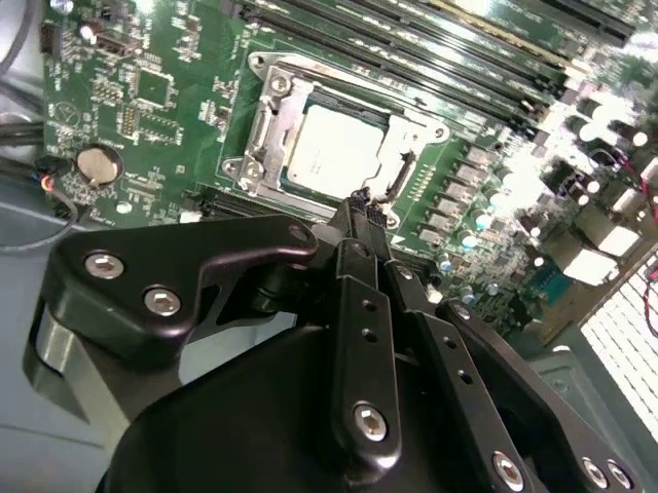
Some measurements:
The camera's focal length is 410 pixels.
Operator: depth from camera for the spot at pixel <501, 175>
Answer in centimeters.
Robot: 21.4 cm.
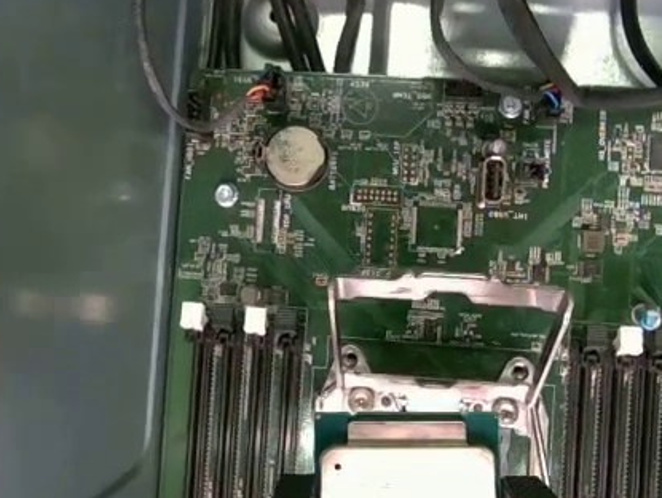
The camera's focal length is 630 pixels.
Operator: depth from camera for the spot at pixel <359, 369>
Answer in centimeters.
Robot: 21.0 cm.
